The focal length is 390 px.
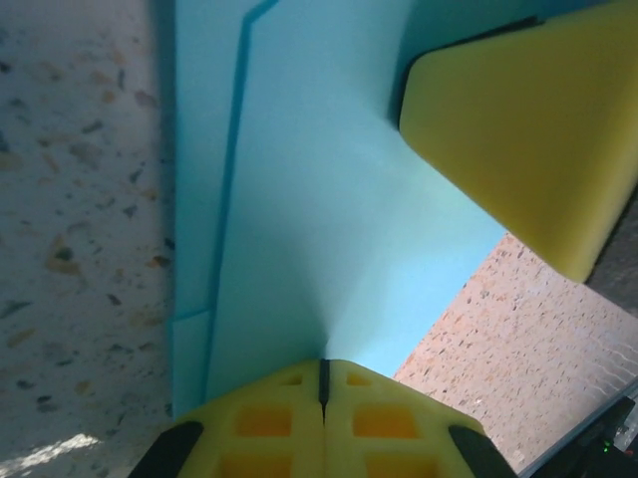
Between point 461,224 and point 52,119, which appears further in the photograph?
point 461,224

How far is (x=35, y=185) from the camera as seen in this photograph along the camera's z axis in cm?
4.7

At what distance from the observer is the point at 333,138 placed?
68 millimetres

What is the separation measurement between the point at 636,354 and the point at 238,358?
1.333 feet

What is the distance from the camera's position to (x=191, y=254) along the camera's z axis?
0.063 metres

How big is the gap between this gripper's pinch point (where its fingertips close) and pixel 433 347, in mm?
45

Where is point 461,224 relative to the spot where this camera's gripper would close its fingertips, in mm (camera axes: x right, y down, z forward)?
(36, -38, 7)

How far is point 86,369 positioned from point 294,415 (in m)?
0.035

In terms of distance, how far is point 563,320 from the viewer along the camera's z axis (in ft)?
0.609

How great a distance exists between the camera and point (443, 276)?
10.7cm

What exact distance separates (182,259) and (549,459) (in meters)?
0.384

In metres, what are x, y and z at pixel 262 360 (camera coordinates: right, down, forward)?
(-0.012, 0.026, 0.082)

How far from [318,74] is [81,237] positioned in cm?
4.2

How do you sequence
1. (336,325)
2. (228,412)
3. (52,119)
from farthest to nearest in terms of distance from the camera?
(336,325) → (228,412) → (52,119)

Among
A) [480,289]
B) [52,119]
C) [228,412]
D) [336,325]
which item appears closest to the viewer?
[52,119]

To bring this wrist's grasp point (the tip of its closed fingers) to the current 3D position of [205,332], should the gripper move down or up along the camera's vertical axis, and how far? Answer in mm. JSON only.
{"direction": "up", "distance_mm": 17}

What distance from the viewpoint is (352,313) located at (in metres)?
0.092

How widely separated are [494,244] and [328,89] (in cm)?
7.6

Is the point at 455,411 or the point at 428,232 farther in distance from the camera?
the point at 428,232

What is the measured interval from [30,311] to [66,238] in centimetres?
1.2

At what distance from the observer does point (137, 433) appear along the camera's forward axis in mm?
72

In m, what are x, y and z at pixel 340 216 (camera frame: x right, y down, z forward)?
(0.004, -0.004, 0.077)

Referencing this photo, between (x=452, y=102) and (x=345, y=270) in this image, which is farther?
(x=345, y=270)

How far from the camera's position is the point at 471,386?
0.155 metres

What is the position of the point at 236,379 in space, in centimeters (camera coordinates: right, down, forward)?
(-1.7, 2.9, 8.0)

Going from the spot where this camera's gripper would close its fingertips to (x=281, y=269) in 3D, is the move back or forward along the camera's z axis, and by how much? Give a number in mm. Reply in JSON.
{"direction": "back", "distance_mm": 19}

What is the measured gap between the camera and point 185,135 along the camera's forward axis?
54mm
